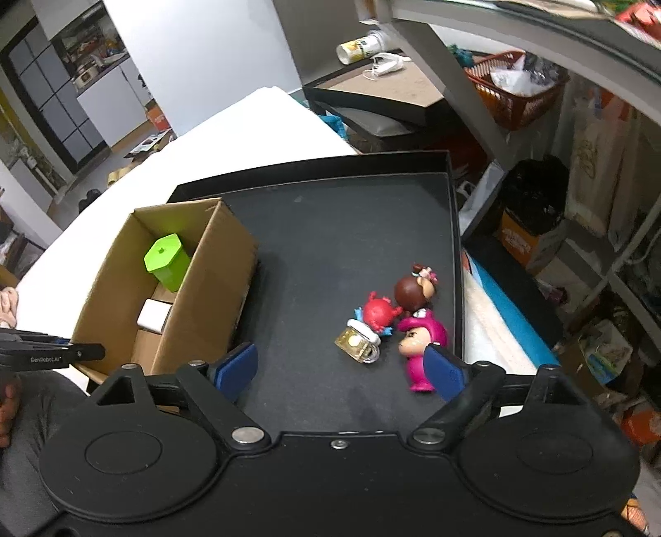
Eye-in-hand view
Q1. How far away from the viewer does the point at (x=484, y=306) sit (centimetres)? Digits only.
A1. 26.2

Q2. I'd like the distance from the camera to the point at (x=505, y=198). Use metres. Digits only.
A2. 0.601

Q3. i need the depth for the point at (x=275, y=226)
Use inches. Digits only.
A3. 15.1

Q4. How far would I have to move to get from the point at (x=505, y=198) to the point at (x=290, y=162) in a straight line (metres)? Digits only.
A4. 0.483

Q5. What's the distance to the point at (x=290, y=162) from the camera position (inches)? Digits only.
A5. 15.3

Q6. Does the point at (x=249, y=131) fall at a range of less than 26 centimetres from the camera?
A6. No

